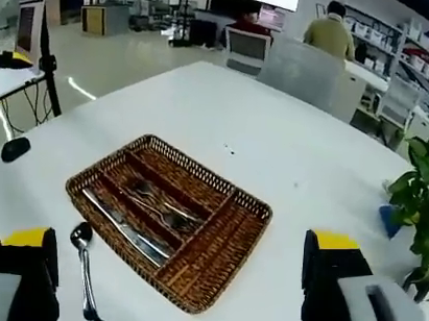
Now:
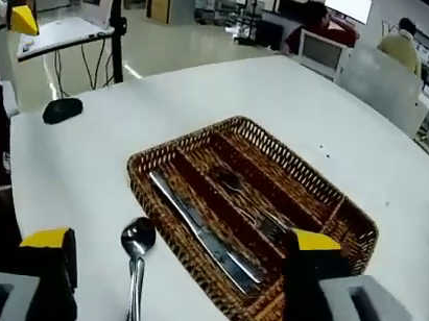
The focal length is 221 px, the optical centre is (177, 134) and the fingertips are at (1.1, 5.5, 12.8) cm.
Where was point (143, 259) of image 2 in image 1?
[86, 250]
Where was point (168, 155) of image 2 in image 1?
[95, 175]
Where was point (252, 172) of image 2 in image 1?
[156, 179]
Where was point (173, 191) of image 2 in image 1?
[101, 200]
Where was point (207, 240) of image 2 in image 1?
[126, 231]
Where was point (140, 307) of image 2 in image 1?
[90, 283]
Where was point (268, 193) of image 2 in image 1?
[171, 192]
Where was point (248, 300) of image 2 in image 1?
[162, 270]
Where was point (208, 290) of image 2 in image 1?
[131, 265]
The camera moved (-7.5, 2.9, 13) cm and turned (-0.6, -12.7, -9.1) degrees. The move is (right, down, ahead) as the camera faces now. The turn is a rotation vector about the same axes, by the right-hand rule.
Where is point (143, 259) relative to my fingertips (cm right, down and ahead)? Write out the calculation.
Match in image 1: (86, 250)
Lens distortion: too large to triangulate
Estimated depth ≈ 24.5 cm
Right of the camera ≈ -4.4 cm
Down from the camera ≈ 15.9 cm
From the fingertips = (right, down, depth) - fingertips = (-4.4, 15.9, 24.5) - (1.1, 5.5, 12.8) = (-5.5, 10.4, 11.7) cm
Would the fingertips close on that exact spot? no
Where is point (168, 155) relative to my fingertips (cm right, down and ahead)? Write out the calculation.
Match in image 1: (95, 175)
Lens distortion: too large to triangulate
Estimated depth ≈ 36.2 cm
Right of the camera = (x - centre x) · depth / focal length = (168 - 177) · 36.2 / 221 = -1.5 cm
Down from the camera = (y - centre y) · depth / focal length = (155 - 134) · 36.2 / 221 = 3.4 cm
From the fingertips = (right, down, depth) - fingertips = (-1.5, 3.4, 36.2) - (1.1, 5.5, 12.8) = (-2.6, -2.1, 23.4) cm
Would the fingertips close on that exact spot? no
